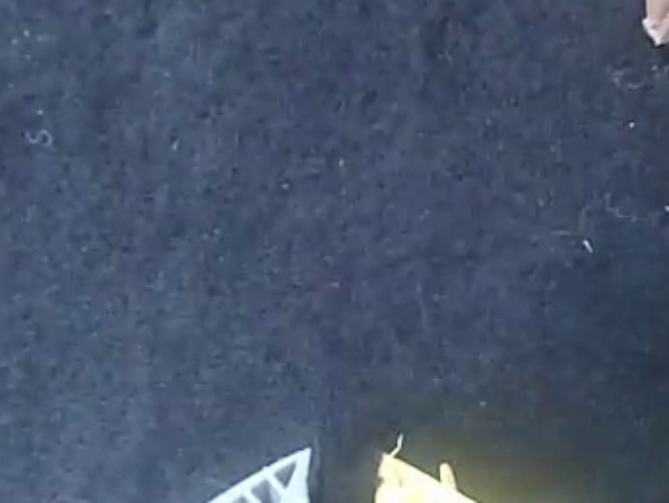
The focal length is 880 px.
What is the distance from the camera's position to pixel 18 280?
5.49 inches

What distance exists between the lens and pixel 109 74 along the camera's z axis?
144mm

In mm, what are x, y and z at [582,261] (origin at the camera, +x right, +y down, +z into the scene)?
(37, 1, 130)

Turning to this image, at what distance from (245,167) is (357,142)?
0.058 feet

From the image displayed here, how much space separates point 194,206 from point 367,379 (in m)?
0.037

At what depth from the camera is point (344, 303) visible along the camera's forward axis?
13.4 centimetres

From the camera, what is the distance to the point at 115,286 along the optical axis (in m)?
0.137

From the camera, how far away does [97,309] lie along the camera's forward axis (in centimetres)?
13.7

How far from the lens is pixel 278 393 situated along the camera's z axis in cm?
13.7

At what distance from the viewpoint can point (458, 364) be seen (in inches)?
5.08

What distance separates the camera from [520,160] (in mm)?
134

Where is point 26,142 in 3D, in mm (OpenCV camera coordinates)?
(-47, -16, 143)

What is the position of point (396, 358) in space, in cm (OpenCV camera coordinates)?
(0.9, 1.6, 13.4)

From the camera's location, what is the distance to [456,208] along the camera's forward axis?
133mm

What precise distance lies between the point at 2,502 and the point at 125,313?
33mm

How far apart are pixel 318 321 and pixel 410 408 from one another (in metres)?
0.019

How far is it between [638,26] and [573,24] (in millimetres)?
11

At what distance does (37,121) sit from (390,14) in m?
0.057
